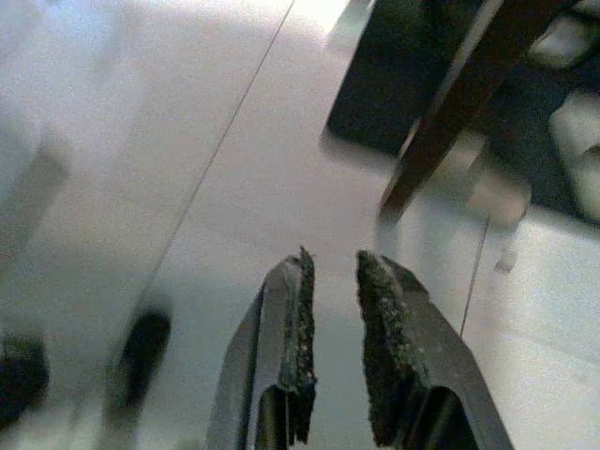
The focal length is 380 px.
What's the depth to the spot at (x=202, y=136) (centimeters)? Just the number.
89.6

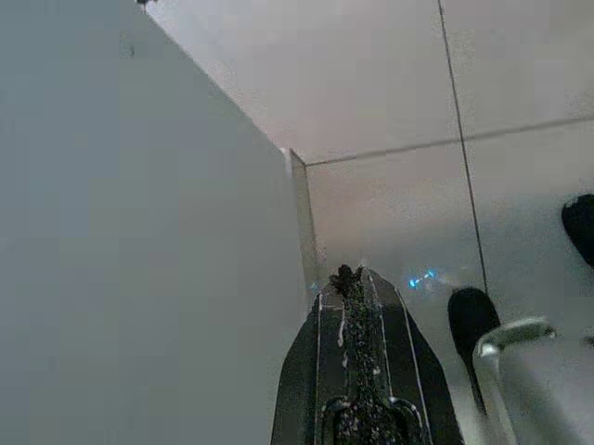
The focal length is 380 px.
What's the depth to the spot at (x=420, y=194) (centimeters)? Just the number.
64.4

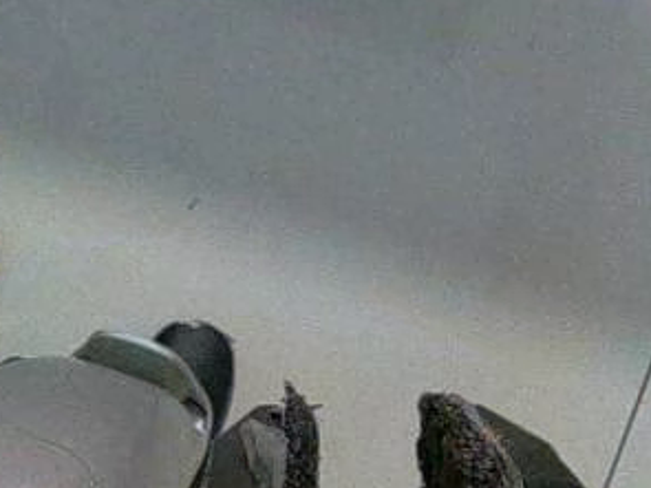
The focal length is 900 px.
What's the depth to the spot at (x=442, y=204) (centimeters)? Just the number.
70.5

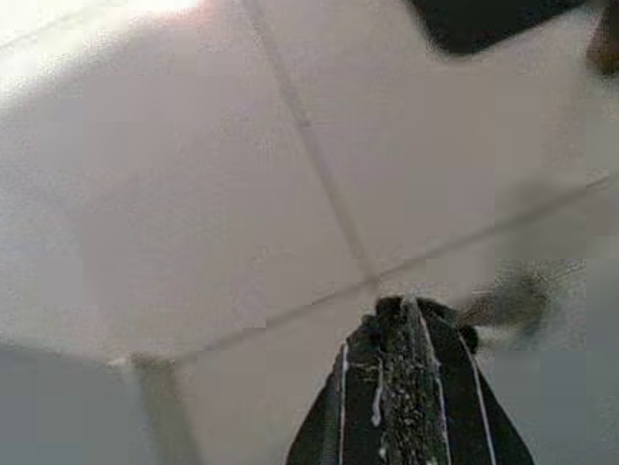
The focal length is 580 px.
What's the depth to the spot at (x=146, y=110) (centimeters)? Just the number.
85.5

